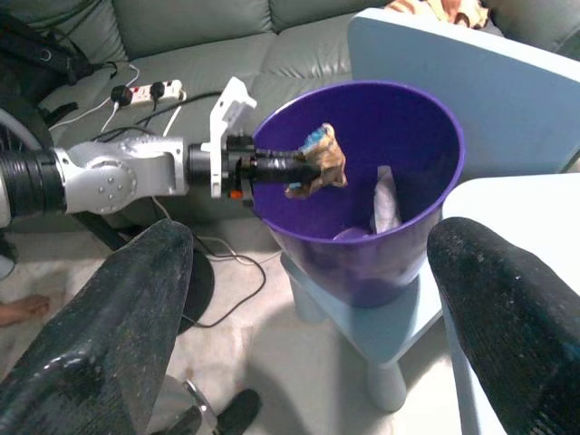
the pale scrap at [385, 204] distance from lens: 64 centimetres
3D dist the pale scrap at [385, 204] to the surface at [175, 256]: 58 centimetres
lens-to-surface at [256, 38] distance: 109 centimetres
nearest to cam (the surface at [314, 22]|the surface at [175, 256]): The surface at [175, 256]
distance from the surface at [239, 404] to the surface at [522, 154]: 74 centimetres
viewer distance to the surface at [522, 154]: 46 centimetres
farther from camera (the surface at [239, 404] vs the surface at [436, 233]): The surface at [239, 404]
